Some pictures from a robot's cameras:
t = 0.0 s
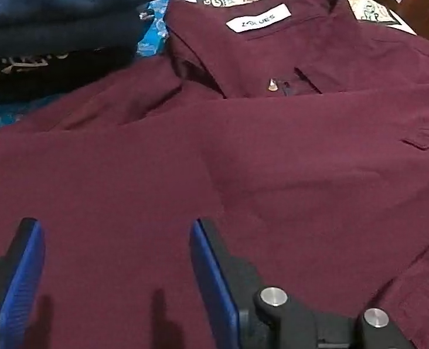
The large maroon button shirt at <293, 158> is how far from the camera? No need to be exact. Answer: About 24 cm.
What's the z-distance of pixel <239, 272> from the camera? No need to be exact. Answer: About 10 cm.
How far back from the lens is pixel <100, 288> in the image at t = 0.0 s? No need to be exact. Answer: About 17 cm.
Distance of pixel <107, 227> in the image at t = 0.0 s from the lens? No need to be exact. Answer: About 19 cm.
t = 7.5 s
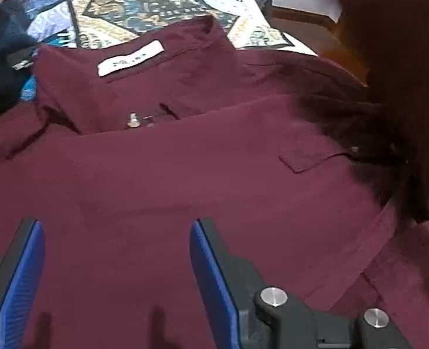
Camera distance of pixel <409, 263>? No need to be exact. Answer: About 21 cm.
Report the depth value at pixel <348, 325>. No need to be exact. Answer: About 8 cm.
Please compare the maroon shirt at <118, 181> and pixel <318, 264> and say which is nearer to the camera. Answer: Pixel <318, 264>.
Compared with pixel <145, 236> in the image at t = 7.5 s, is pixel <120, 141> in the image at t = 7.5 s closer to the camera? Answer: No.
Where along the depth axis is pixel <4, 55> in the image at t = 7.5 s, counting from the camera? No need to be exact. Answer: About 23 cm.
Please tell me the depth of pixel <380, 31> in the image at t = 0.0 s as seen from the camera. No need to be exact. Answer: About 33 cm.
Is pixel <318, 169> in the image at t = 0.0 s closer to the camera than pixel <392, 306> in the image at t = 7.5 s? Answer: No.
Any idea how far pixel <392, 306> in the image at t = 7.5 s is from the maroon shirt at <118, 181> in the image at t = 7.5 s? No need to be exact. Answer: About 20 cm.
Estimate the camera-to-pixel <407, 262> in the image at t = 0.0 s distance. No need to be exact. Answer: About 20 cm.
